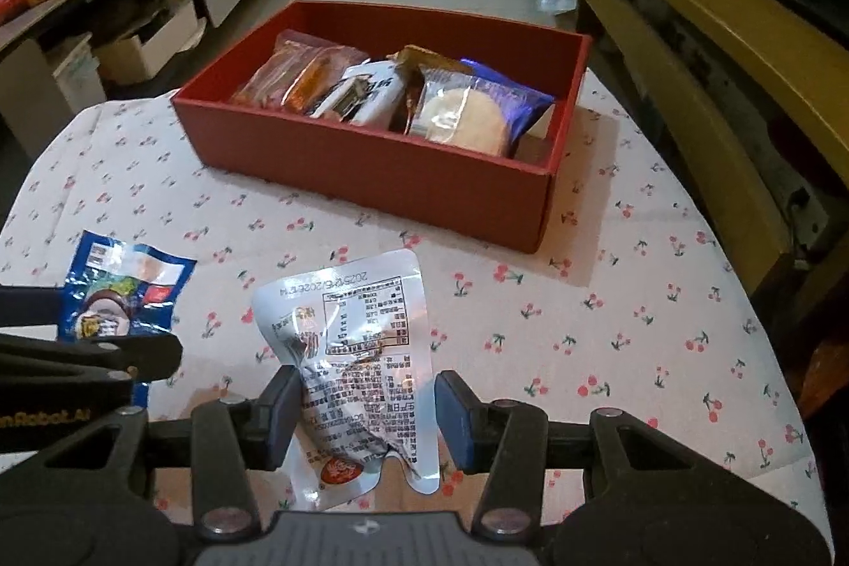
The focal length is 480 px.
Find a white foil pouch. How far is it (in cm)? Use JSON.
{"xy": [355, 375], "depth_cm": 14.5}
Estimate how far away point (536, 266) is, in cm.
28.0
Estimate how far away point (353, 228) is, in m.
0.32
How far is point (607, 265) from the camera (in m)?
0.27
